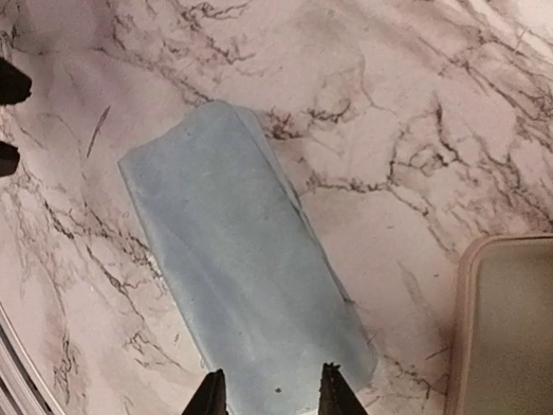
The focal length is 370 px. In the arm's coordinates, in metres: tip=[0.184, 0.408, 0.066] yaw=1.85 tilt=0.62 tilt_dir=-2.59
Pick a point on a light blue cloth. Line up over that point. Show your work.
Light blue cloth: pixel (259, 294)
Going straight down, the gripper lands at: (295, 343)
Offset right in the image: about -0.015 m
Offset up in the image: about 0.021 m
Image right, in the arm's axes = (cos(yaw), sin(yaw)) = (cos(1.85), sin(1.85)) = (-0.276, 0.961)
Image up, in the arm's axes = (-sin(yaw), cos(yaw)) = (-0.961, -0.276)
Move = offset right * image right + offset up * image up = -0.015 * (-0.276, 0.961) + 0.021 * (-0.961, -0.276) = (-0.016, -0.020) m
New position = tip + move = (0.184, 0.408) + (-0.016, -0.020) = (0.168, 0.388) m
Length of the move = sqrt((-0.016)^2 + (-0.020)^2) = 0.026 m
Already lined up (within 0.02 m)? 0.026 >= 0.02, so no
